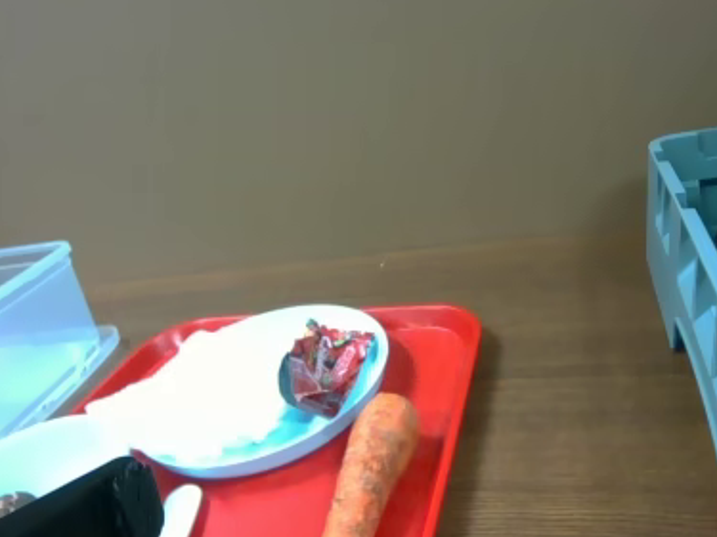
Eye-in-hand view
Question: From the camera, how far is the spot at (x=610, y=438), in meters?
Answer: Estimated at 0.339 m.

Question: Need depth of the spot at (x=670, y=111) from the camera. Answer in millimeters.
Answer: The depth is 517 mm.

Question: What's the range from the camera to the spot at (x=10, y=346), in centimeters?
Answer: 52.2 cm from the camera.

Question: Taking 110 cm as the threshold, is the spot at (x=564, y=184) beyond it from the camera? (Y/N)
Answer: N

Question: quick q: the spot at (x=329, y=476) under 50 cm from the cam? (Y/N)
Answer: Y

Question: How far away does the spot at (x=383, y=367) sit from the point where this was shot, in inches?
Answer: 16.7 in, roughly.

